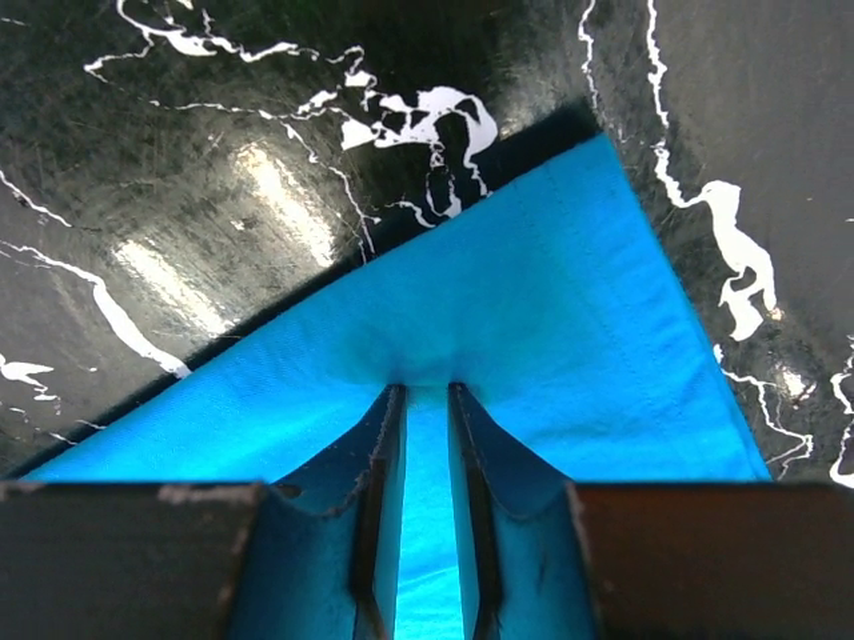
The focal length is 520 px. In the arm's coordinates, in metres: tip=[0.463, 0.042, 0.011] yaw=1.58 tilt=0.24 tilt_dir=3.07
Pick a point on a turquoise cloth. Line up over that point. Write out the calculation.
Turquoise cloth: at (543, 300)
Spot straight below the gripper: (426, 393)
Offset right in the picture ≈ 0.029 m
Offset up in the picture ≈ 0.033 m
Picture right, in the arm's axes = (cos(yaw), sin(yaw)) = (cos(1.58), sin(1.58)) = (-0.009, 1.000)
Picture up, in the arm's axes = (-sin(yaw), cos(yaw)) = (-1.000, -0.009)
Move = offset right · picture right + offset up · picture up = 0.029 · (-0.009, 1.000) + 0.033 · (-1.000, -0.009) = (-0.033, 0.029) m
Target = tip + move = (0.463, 0.042) + (-0.033, 0.029) = (0.430, 0.071) m
Length of the move = √((-0.033)² + 0.029²) = 0.044 m
Already lined up (within 0.02 m)? 0.044 ≥ 0.02, so no
